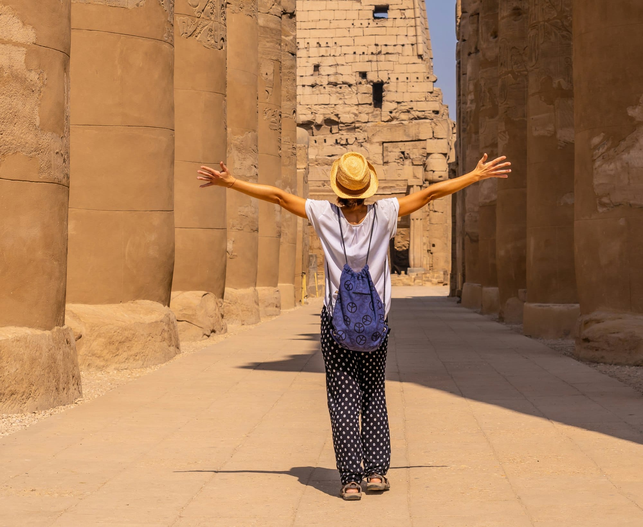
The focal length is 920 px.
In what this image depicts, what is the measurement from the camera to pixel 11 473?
5012 millimetres

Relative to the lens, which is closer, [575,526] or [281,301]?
[575,526]

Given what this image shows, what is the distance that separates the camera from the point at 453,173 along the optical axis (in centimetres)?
3119

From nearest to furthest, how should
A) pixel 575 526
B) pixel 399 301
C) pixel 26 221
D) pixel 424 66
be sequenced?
pixel 575 526
pixel 26 221
pixel 399 301
pixel 424 66

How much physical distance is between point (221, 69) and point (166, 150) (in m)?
3.96

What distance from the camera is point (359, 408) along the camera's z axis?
183 inches

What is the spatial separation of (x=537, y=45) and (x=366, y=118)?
3462 cm

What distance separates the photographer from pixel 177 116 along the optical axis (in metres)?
13.9

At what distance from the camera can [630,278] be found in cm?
1019

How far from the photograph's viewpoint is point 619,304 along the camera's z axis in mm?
10336

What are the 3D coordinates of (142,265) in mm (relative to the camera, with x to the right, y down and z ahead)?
(-2042, 18, 10516)

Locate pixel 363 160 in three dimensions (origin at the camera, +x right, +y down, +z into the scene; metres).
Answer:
(0.22, -0.53, 4.78)

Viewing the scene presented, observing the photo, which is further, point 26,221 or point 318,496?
point 26,221

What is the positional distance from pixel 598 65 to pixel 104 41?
559 centimetres

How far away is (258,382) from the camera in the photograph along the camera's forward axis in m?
9.09

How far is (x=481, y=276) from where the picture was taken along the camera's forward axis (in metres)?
22.0

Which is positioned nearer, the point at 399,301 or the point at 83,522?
the point at 83,522

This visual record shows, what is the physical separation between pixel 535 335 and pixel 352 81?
36.9 meters

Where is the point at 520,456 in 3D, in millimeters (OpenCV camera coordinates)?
(1188, 1151, 5496)

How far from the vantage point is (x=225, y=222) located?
1448 cm

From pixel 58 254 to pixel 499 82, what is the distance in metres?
12.6

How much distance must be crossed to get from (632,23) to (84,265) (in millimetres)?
6605

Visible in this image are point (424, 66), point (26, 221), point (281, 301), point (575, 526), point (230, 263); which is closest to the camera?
point (575, 526)
